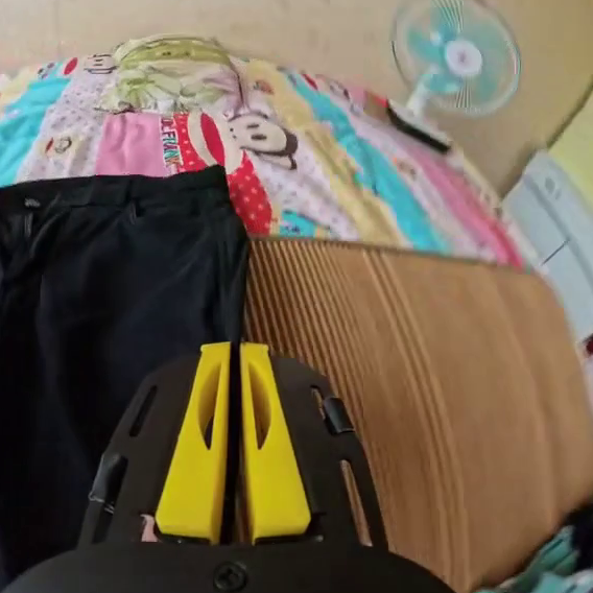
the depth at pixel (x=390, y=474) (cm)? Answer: Estimated at 22.8 centimetres.
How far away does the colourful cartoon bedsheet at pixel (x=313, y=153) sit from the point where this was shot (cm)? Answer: I'd estimate 46.0 centimetres.
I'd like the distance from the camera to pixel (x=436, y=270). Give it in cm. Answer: The depth is 41.2 centimetres.
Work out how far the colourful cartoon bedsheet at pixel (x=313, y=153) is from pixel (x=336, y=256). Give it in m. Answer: Just about 0.220 metres.
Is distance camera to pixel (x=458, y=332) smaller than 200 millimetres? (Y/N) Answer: N
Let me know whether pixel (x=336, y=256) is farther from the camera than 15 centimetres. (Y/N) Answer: Y
